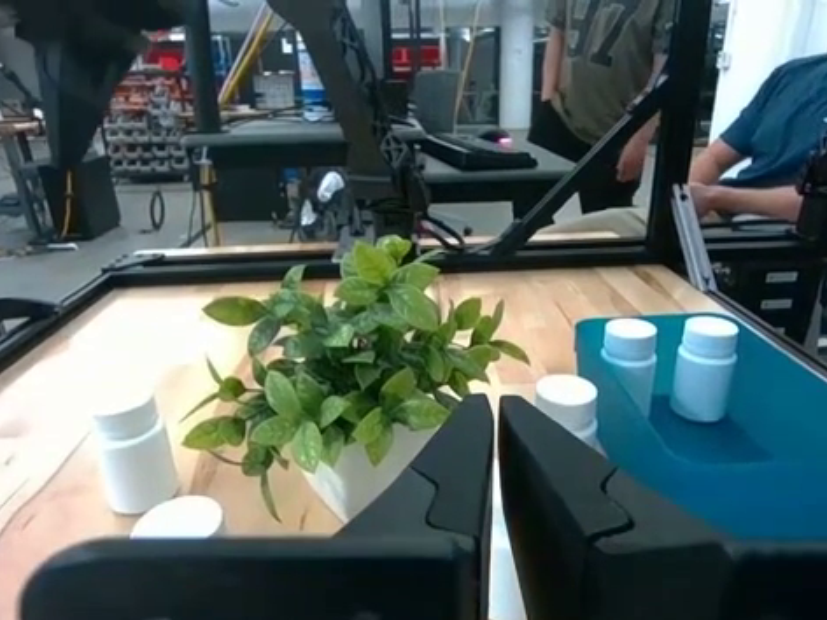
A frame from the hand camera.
Where is the round cap at pixel column 186, row 517 relative to the plant in the image, left or right?
1. right 2. left

2

Versus the round cap at pixel column 186, row 517, is the bottle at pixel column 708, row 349 further right or further left in the image?
1. left 2. right

2

The bottle stays put; to reach it, must the plant move farther from the camera or closer to it?
1. closer 2. farther

2

To get to the bottle, does the teal basket at pixel column 778, row 473 need to travel up or down in the frame?
1. down 2. up

2

If the teal basket at pixel column 778, row 473 were pushed to the bottle, would it move closer to the viewer or farther from the viewer?
1. closer 2. farther

2

Is the round cap at pixel column 186, row 517 farther from the camera or closer to it than the bottle?
1. farther 2. closer

2

Seen in the photo, is the round cap at pixel column 186, row 517 positioned left or right of the teal basket at pixel column 778, row 473?
1. right 2. left

2

